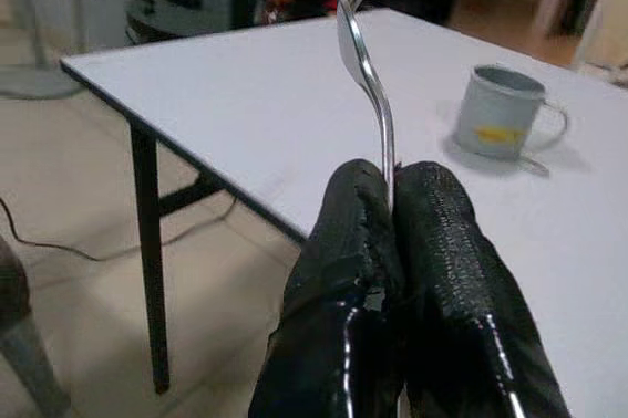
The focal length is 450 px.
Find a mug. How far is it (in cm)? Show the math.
Location: (503, 102)
Endpoints: (500, 158), (528, 76)
Span in the image = √((528 - 500)² + (158 - 76)²) = 87 px
Actual span ≈ 8.8 cm
Depth = focal length · actual span / span in the image = 450 · 8.8 / 87 = 45.5 cm
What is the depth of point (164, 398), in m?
0.80
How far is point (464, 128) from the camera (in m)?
0.46
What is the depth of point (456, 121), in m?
0.48
